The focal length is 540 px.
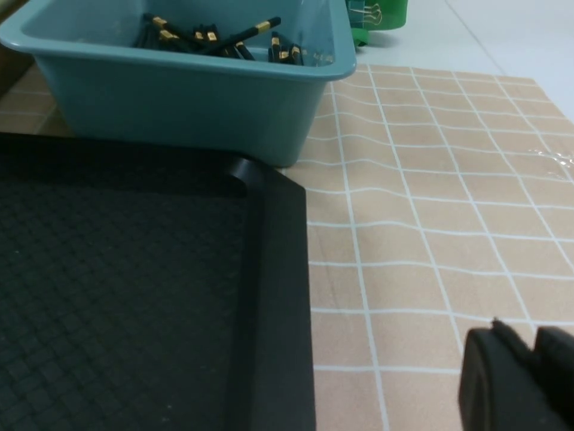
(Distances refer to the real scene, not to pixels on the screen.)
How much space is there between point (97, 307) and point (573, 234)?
0.32m

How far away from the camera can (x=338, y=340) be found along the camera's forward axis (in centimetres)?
29.3

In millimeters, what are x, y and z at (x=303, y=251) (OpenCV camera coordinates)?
(9, 20, 303)

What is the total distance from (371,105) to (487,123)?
0.375 feet

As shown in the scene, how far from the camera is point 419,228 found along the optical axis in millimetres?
374

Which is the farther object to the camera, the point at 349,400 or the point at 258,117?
the point at 258,117

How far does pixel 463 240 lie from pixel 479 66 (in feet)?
1.16

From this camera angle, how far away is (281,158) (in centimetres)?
41.2

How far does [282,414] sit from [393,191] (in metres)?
0.23

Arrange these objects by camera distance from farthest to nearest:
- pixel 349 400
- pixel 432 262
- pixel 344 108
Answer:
pixel 344 108 → pixel 432 262 → pixel 349 400

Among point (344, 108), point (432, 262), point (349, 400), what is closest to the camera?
point (349, 400)

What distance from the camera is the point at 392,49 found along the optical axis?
662 millimetres

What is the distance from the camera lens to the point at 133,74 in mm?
360

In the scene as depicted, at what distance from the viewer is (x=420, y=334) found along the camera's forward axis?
0.982 ft

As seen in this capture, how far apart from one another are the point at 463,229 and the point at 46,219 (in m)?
0.27

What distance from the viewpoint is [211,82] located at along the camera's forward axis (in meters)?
0.36

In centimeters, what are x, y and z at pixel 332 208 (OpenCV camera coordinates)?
(3.3, -0.5, 38.5)

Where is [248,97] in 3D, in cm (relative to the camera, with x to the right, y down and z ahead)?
(-2.6, -7.9, 37.0)

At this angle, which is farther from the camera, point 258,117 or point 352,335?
point 258,117

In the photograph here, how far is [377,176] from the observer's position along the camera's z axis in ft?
1.38

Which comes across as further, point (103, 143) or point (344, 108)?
point (344, 108)

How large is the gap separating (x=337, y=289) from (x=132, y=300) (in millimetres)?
116

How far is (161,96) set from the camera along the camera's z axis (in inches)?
14.67
